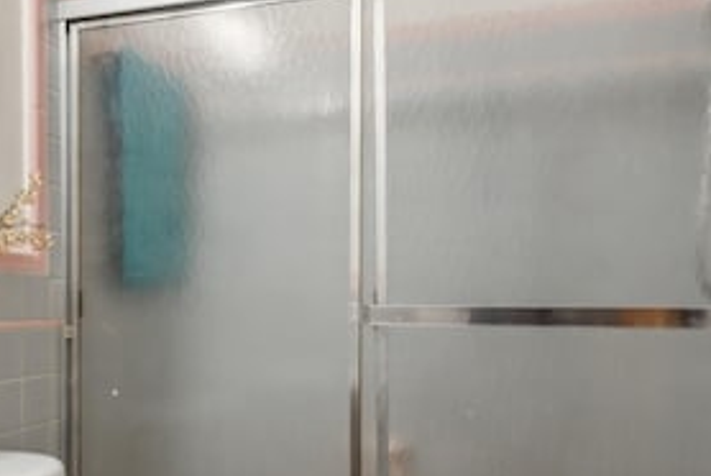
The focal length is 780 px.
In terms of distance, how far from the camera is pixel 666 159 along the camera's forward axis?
4.97 feet

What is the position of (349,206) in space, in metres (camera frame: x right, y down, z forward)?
(-0.02, -0.06, 1.62)

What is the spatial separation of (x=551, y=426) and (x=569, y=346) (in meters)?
0.15

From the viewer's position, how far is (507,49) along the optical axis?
5.21 ft

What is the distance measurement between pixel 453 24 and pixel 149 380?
0.99 m

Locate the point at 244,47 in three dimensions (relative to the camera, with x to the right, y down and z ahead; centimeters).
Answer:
(-25, -41, 172)

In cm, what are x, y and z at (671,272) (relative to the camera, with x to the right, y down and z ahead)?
(55, 7, 150)

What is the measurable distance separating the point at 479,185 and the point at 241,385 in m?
0.64

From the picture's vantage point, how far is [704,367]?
1474 mm

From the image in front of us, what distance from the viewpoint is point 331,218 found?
5.37 ft

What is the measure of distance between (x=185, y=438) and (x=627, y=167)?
1046 mm

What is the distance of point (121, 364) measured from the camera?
1.73 metres

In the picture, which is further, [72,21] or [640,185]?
[72,21]

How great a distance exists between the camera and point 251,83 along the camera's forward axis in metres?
1.71

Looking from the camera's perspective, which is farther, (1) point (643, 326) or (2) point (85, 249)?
(2) point (85, 249)

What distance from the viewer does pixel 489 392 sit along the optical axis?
5.05ft

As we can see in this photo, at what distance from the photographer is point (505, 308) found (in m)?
1.54

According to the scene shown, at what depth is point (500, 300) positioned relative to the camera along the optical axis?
1.55 m

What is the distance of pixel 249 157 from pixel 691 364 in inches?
36.9

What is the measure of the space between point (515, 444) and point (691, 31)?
80cm
